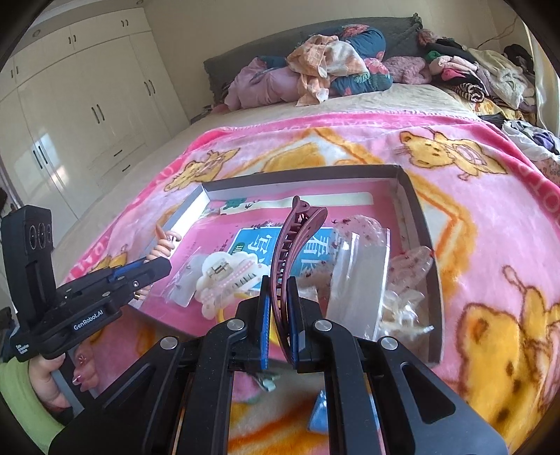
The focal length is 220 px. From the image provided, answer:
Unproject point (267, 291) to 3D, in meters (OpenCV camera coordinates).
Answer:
(-0.005, 0.031, 0.104)

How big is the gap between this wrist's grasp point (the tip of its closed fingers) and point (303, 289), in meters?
0.038

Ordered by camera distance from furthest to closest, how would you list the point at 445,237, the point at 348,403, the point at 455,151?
the point at 455,151
the point at 445,237
the point at 348,403

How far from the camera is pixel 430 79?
3.001 feet

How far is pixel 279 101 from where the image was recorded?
1.102 m

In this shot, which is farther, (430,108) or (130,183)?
(130,183)

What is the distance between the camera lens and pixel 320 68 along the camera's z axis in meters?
0.813

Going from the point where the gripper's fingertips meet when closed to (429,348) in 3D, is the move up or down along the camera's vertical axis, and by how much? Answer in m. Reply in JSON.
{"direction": "down", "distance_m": 0.033}

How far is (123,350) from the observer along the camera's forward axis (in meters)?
0.173

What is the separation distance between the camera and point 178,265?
0.839ft

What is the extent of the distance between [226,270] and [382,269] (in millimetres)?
124

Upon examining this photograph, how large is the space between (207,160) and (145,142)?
221.1 centimetres

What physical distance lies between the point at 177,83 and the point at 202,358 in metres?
3.181

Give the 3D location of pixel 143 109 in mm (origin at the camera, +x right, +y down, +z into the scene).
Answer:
(-1620, -1445, 1916)

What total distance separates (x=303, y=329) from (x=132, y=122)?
9.023ft

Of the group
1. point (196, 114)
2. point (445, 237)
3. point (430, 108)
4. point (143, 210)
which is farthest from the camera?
point (196, 114)

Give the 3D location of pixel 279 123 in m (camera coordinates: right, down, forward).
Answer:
(0.004, -0.323, 0.600)

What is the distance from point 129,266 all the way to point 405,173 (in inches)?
11.98

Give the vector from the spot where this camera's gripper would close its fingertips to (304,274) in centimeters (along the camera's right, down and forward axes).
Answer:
(2.1, 0.2, 5.2)

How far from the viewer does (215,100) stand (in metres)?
1.983

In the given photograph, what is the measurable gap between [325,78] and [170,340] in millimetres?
1143

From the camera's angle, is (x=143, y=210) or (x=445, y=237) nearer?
(x=445, y=237)

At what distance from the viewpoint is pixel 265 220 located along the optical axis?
0.891 feet

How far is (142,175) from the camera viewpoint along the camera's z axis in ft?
2.735

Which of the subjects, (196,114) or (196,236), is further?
(196,114)

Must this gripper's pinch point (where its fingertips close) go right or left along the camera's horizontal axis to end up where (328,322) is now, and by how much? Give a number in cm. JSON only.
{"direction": "right", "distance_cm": 1.9}

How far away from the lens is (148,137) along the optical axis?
207.5 centimetres
